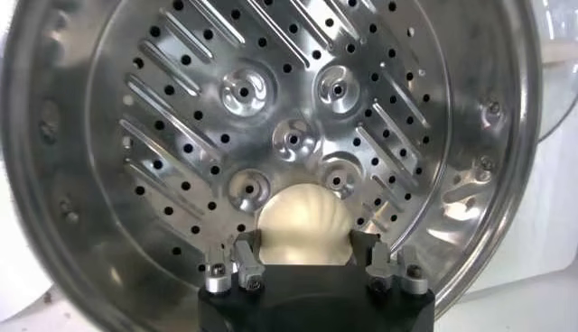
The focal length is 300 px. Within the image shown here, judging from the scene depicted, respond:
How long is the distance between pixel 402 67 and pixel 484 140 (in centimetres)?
8.3

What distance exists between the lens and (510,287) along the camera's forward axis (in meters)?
0.52

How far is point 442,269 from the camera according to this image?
8.45 inches

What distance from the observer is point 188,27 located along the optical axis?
19.7cm

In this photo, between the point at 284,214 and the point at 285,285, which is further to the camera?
the point at 284,214

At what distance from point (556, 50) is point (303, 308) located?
0.55 metres

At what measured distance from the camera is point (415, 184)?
0.25m

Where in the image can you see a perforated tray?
(289, 136)

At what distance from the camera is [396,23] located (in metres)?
0.23

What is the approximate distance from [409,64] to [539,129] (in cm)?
9.9

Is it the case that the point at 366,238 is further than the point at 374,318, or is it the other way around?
the point at 366,238

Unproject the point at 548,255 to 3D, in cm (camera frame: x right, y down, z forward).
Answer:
(48.0, 16.6, 55.0)

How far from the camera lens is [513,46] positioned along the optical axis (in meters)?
0.18

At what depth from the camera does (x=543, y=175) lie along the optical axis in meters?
0.50

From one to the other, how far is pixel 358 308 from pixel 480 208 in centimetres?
13.7

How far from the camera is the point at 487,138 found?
21.5 cm

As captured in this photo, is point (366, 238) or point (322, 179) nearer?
point (366, 238)

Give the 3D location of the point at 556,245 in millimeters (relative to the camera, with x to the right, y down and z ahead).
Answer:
(495, 147, 549)
